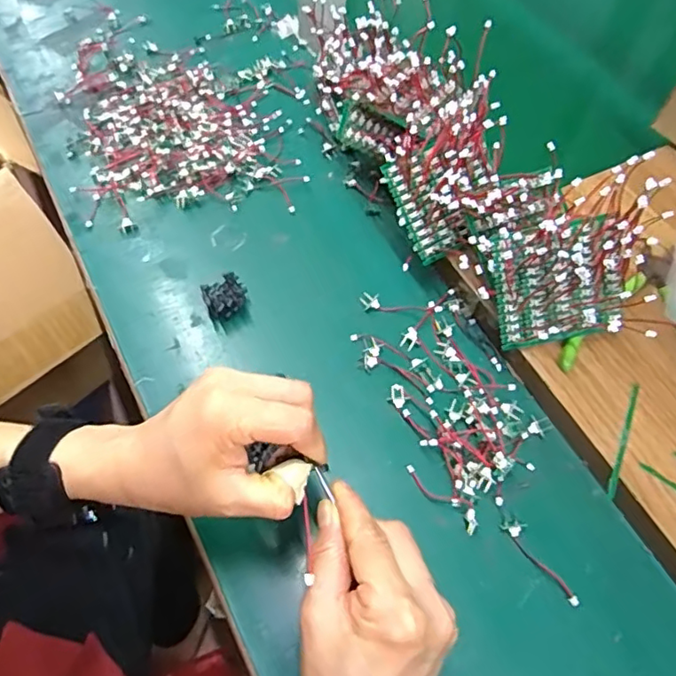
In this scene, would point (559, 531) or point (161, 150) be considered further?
point (161, 150)

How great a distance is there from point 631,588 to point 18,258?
0.552 meters

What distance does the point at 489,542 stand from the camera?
1.235 feet

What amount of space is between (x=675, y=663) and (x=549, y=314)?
8.75 inches

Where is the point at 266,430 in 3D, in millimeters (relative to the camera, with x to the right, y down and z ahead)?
(-35, 45, 279)

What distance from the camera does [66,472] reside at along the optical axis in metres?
0.293

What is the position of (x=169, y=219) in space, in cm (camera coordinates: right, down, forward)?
(-14.9, -10.4, 50.3)

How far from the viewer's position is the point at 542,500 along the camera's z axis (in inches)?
15.47

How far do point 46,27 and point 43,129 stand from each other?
0.569 ft

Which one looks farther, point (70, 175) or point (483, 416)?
point (70, 175)

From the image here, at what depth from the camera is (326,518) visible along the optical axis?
0.304 meters

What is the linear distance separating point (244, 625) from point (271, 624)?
1.7 cm

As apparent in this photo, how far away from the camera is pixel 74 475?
0.961 ft

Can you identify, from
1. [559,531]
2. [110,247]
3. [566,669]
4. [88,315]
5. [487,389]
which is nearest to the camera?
[566,669]

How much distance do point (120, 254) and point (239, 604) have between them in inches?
11.68

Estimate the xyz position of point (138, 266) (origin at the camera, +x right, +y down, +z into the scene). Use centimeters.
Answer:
(-16.7, -6.0, 48.0)

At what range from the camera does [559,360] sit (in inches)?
16.17

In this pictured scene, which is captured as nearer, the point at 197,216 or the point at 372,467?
the point at 372,467

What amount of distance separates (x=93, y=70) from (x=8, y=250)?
0.722ft

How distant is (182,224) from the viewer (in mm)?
502

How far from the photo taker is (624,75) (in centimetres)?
88.9

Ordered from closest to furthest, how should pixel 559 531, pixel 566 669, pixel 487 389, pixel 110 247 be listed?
pixel 566 669, pixel 559 531, pixel 487 389, pixel 110 247

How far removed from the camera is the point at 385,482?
15.66 inches
